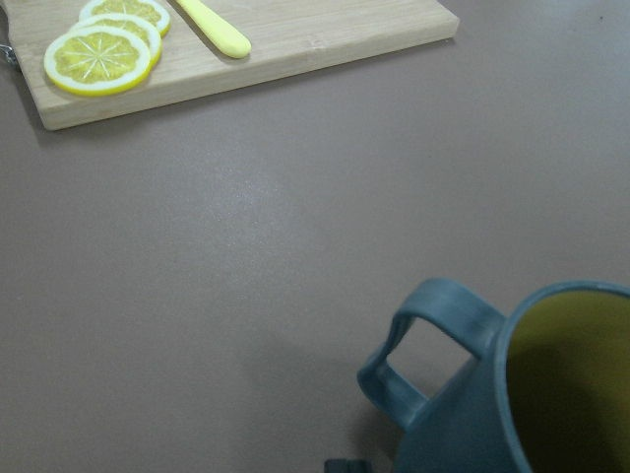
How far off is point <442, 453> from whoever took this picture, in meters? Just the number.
0.128

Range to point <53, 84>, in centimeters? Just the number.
26.2

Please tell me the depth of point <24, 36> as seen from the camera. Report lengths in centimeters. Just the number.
28.5

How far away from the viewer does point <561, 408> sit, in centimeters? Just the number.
16.9

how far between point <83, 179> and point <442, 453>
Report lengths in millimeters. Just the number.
222

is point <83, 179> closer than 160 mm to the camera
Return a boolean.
false

